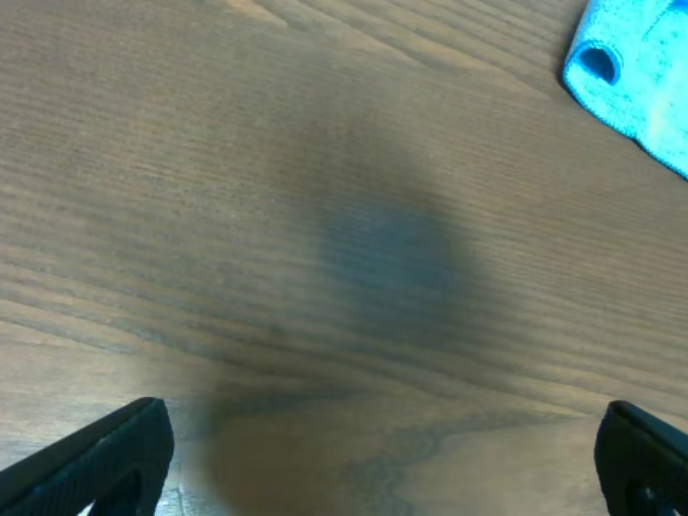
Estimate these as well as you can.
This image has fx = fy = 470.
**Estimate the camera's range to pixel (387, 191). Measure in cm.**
23.0

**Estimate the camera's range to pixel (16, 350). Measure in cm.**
17.9

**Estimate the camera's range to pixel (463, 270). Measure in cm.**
22.4

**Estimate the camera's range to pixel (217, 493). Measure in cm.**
17.5

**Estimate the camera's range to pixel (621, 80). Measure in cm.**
27.8

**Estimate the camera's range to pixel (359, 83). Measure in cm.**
24.9

